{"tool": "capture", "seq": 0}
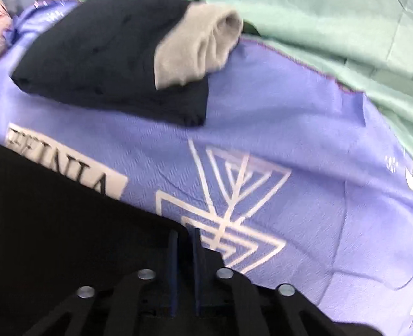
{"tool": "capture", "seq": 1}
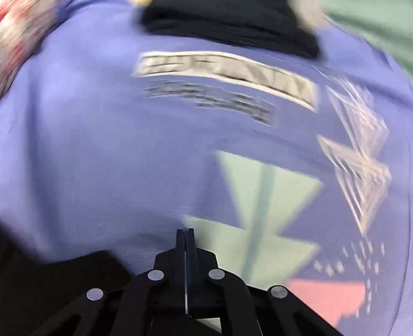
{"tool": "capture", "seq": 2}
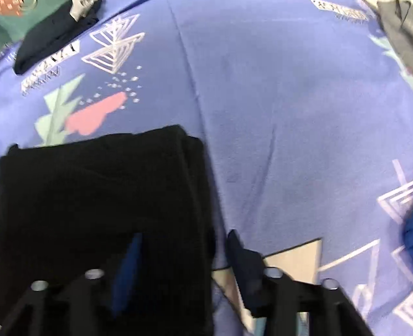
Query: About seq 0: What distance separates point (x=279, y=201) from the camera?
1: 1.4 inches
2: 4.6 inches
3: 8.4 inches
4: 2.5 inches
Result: 2
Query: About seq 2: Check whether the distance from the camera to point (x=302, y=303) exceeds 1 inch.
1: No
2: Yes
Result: 2
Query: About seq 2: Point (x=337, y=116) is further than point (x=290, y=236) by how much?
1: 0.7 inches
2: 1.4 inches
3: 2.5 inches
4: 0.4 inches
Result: 2
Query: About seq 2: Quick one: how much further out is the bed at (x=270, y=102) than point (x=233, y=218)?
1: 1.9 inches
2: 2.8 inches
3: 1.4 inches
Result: 3
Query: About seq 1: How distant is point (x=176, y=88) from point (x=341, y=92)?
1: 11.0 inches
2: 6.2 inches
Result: 2
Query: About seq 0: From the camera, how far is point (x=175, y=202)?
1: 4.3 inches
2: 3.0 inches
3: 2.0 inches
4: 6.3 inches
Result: 1
